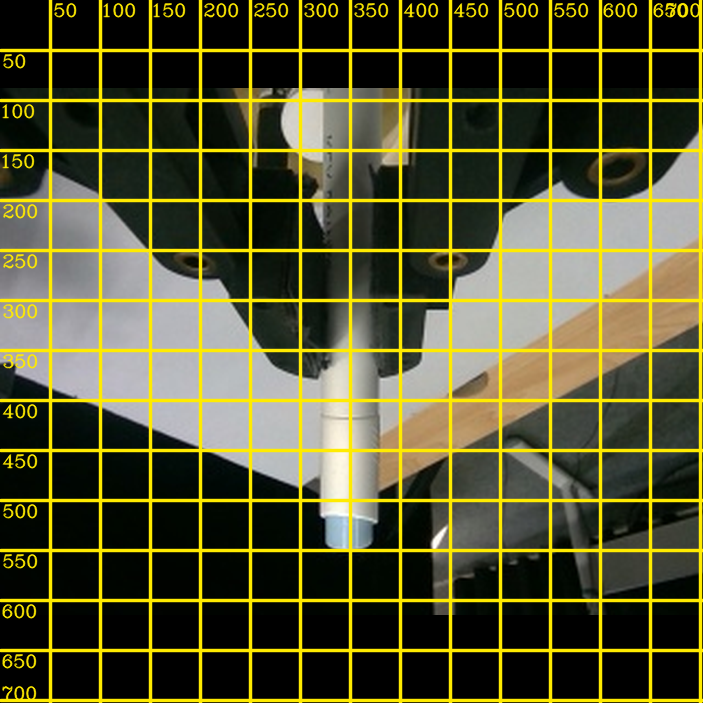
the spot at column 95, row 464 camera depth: 76.2 cm
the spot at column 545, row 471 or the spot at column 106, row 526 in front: the spot at column 106, row 526
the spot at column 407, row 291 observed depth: 7.4 cm
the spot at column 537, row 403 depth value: 45.4 cm
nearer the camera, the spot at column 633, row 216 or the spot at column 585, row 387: the spot at column 633, row 216
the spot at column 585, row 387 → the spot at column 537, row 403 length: 103.5 cm
